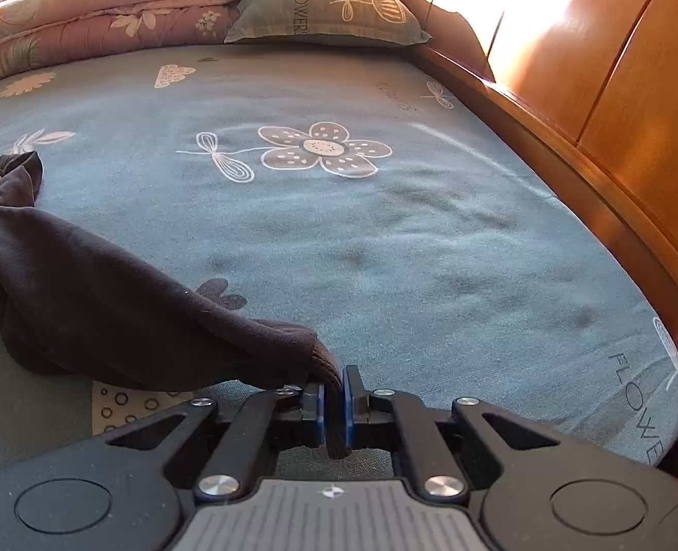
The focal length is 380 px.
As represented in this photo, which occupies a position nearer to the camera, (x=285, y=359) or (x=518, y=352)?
(x=285, y=359)

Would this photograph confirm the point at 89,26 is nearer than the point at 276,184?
No

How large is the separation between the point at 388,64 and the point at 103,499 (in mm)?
864

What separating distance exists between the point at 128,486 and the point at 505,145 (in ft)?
2.054

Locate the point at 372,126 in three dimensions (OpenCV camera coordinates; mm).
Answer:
(46, -205, 496)

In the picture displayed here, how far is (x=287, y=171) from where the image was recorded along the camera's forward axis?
0.386m

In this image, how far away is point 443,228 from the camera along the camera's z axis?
1.158 ft

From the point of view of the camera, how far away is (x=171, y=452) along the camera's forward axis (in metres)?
0.063

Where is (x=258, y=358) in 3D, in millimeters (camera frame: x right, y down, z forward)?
(-28, 30, 132)

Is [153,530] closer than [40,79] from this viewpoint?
Yes

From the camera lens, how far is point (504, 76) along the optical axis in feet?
1.785

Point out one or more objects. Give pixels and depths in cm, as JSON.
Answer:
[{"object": "wooden headboard", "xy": [628, 89], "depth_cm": 33.3}, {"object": "blue-grey flowered sheet", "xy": [397, 221], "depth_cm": 34.7}, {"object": "pillow", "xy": [324, 6], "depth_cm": 65.9}]

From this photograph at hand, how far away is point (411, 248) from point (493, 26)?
526mm

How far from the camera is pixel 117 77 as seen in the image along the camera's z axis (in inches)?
21.92

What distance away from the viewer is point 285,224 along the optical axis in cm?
32.3

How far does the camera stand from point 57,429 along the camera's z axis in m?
0.172

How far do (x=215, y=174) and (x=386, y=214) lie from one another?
6.94 inches

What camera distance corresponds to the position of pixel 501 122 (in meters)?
0.554
